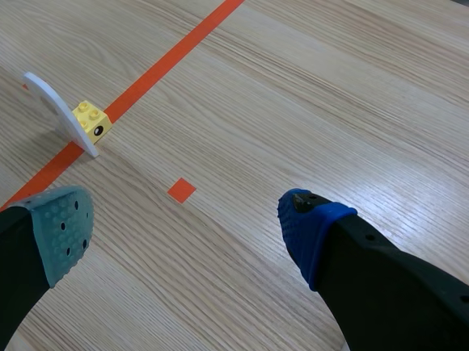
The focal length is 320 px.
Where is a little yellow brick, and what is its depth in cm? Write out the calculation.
Location: (92, 119)
Endpoints: (82, 102), (103, 134)
Span in the image = √((103 - 82)² + (134 - 102)²) = 38 px
Actual span ≈ 3.7 cm
Depth = focal length × actual span / span in the image = 320 × 3.7 / 38 = 31.2 cm
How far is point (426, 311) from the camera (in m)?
0.06
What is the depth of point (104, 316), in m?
0.26
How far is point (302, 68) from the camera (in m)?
0.35
